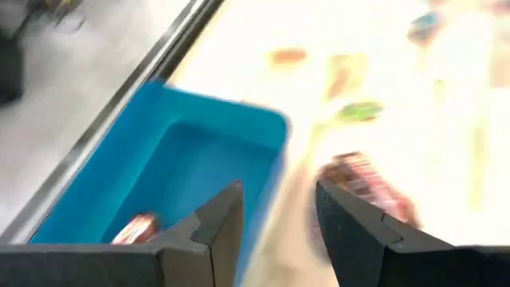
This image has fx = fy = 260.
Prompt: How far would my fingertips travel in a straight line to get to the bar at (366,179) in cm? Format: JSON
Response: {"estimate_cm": 16.4}

